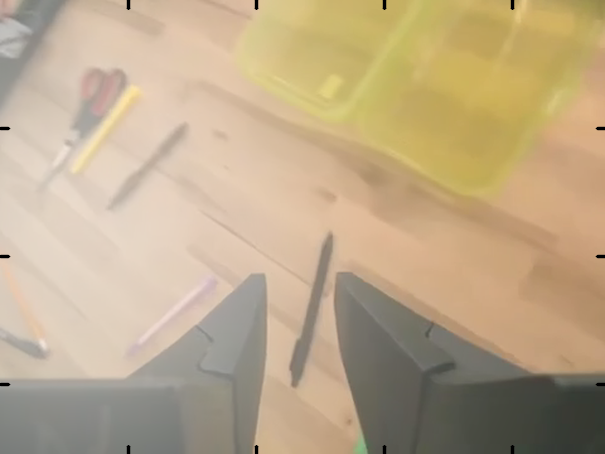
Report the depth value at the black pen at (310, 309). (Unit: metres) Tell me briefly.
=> Somewhere near 0.382 m.
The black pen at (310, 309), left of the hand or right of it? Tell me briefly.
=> right
